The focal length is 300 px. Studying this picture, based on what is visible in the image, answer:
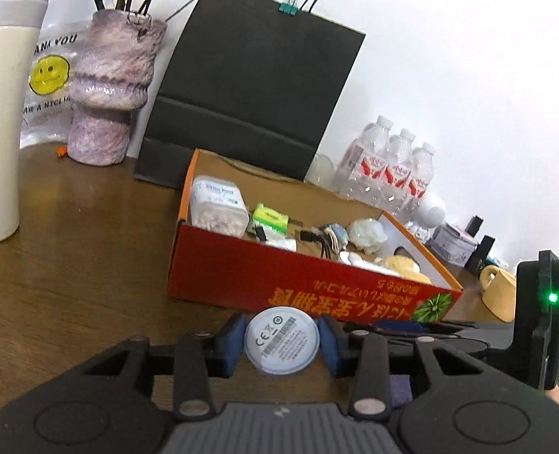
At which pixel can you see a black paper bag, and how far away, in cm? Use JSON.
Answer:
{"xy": [252, 90], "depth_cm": 39.2}

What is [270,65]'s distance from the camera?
38.2 cm

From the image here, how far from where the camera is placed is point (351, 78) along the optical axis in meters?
0.50

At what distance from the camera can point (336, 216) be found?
0.48 meters

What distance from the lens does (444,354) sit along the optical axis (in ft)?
0.26

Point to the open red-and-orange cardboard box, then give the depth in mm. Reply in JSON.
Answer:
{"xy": [313, 283], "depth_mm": 244}

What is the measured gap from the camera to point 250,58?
37.3 cm

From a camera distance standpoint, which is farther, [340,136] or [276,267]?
[340,136]

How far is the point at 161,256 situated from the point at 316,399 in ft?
0.62

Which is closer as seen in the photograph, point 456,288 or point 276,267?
point 276,267

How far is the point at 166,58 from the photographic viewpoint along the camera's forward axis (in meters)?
0.40

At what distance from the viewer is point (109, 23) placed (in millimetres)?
288

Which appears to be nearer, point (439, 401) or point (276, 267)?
point (439, 401)

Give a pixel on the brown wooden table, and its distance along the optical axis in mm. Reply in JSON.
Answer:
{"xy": [63, 279], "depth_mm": 193}

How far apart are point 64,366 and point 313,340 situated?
0.15m

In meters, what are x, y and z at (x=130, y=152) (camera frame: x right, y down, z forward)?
(-0.255, -0.131, 0.461)

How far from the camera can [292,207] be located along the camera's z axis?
0.46 metres

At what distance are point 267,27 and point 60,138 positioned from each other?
394 millimetres

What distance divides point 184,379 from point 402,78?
24.45 inches

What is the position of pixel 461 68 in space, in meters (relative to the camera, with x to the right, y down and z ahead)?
(0.402, -0.363, 0.510)
